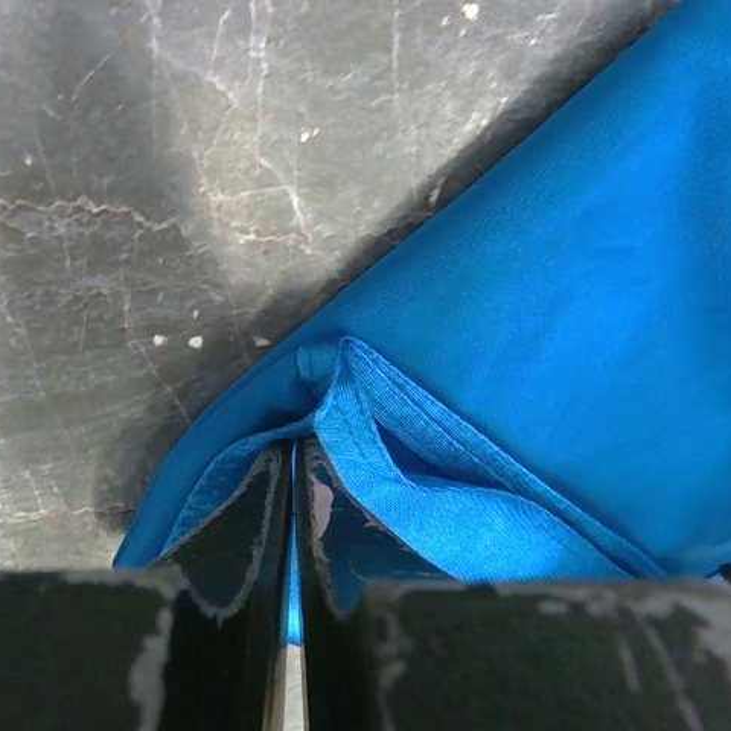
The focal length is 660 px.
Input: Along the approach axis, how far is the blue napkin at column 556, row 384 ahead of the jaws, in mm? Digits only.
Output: 25
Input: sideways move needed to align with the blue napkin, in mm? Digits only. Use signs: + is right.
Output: 70
